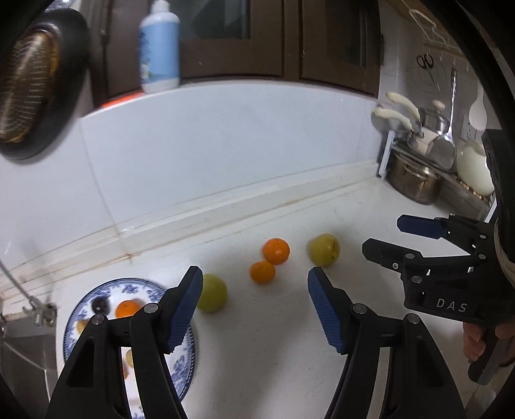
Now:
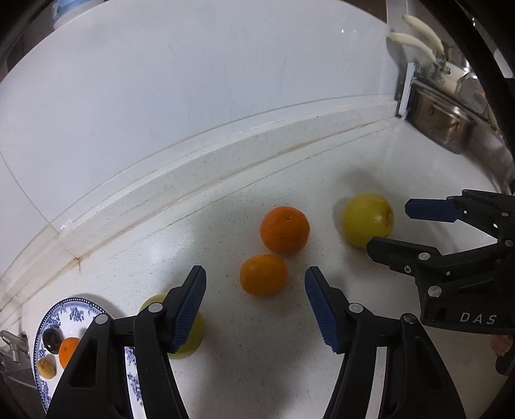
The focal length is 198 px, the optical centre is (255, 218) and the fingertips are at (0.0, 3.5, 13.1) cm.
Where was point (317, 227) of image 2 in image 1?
[294, 253]
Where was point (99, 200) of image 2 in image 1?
[158, 218]
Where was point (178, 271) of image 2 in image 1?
[211, 269]
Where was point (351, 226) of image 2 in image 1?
[313, 252]
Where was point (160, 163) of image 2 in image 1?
[204, 203]
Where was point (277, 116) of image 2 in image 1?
[281, 181]
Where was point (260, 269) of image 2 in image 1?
[260, 267]
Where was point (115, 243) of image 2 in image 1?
[163, 248]
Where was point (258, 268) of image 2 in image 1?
[260, 267]
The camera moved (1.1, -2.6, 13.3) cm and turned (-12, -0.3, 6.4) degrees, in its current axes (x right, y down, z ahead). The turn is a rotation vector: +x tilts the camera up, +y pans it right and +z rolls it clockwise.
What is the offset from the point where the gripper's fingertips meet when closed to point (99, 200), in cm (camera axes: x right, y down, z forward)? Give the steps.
Same point in image 1: (158, 218)
Lens distortion: too large to triangulate
Depth by eye: about 17.0 cm
Right of the camera: about -17.4 cm
Down from the camera: about -2.0 cm
Offset = (right, down, depth) - fingertips = (-17.4, -2.0, 17.0) - (0.0, 3.5, 13.1) = (-17.4, -5.5, 3.9) cm
Would the fingertips close on that exact spot? no
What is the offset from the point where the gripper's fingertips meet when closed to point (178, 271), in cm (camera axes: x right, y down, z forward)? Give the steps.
Same point in image 1: (211, 269)
Lens distortion: small
With the camera's turn undone = (211, 269) rotated by (12, 0.3, -6.4) degrees = (217, 231)
Disparity in y = 231 - 271 = -40 px
Pixels from centre = 231 - 218 = 13 px
Depth = (focal length * move down - pixels from centre * move ahead) / disparity = (198 * (-2.6) - 13 * 13.3) / (-40) = (-514.8 - 172.9) / (-40) = -687.7 / (-40) = 17.2 cm
Right of the camera: about -7.2 cm
Down from the camera: about 5.0 cm
Offset = (right, down, depth) - fingertips = (-7.2, 5.0, 17.2) - (0.0, 3.5, 13.1) = (-7.2, 1.5, 4.1) cm
Would the fingertips close on that exact spot? no
